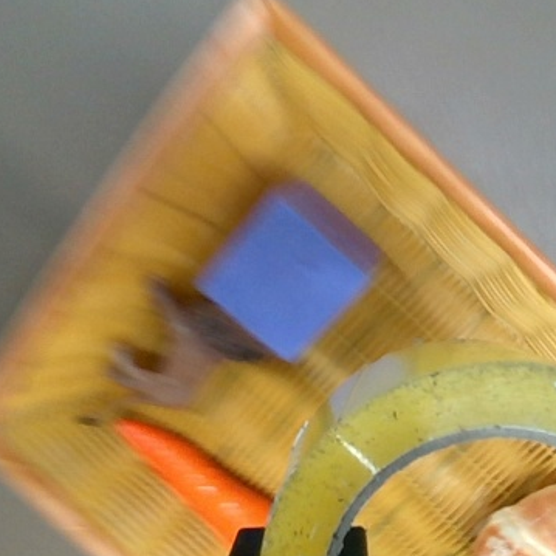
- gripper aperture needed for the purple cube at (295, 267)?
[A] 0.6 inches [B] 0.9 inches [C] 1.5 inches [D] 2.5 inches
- [D] 2.5 inches
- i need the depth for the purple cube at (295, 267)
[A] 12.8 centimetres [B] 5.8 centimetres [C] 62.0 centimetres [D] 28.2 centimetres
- [D] 28.2 centimetres
